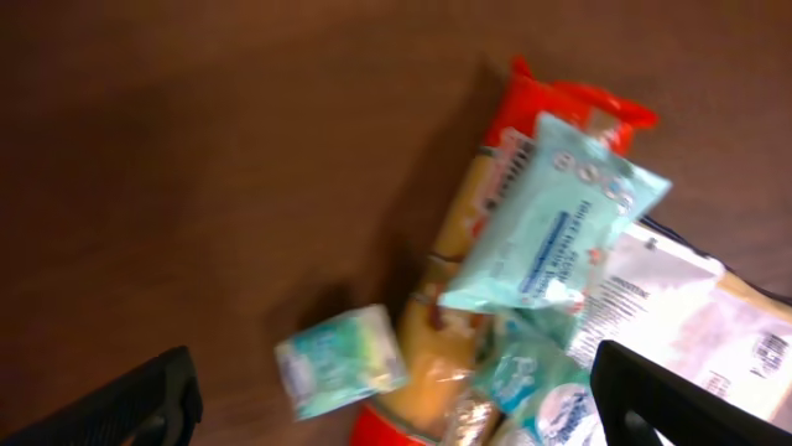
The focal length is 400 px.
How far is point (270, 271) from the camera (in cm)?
30.2
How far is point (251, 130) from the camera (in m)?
0.308
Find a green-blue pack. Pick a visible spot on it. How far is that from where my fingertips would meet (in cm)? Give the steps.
Where the fingertips would meet: pixel (393, 366), depth ≈ 9.5 cm
Green-blue pack: pixel (582, 192), depth ≈ 22.4 cm
Forward = object depth - fingertip depth = 22.4 - 9.5 = 12.9 cm
Right of the fingertips ≈ 10.4 cm
Down from the fingertips ≈ -5.1 cm
Distance = √(forward² + right² + down²) = √(12.9² + 10.4² + (-5.1)²) = 17.3 cm
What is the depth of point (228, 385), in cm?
30.1
